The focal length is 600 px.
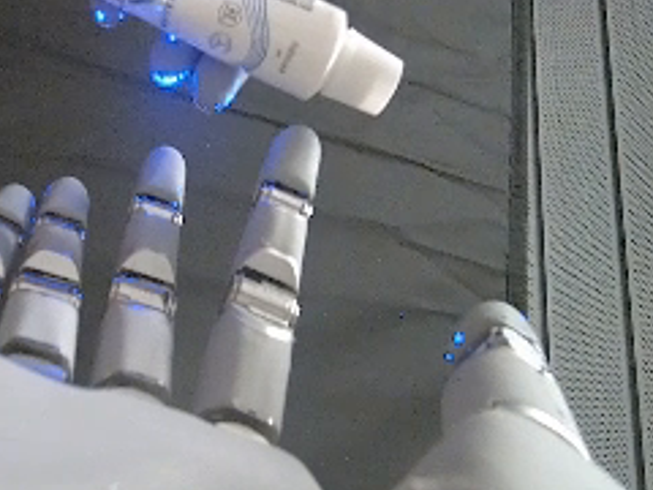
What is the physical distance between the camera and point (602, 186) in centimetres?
158.9

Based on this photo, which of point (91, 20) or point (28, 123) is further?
point (91, 20)

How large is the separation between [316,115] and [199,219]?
0.639ft

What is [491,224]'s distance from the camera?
84.8cm

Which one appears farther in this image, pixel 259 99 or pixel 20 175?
pixel 259 99

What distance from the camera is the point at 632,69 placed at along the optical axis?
163.9 centimetres

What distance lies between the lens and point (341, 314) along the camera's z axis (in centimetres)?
68.6

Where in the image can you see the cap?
(371, 69)

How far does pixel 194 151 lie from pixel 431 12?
409mm

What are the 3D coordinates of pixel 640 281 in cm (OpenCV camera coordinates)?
(63.7, 7.4, 148.2)

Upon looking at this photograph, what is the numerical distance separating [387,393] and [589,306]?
0.957 meters

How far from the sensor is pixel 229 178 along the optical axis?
0.628m

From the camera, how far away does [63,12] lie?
0.546 meters

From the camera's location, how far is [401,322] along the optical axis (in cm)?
73.5

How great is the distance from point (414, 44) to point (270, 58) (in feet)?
2.224

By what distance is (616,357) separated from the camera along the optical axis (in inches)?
57.43

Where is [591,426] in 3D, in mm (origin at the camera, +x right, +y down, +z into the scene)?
(533, 355, 1444)
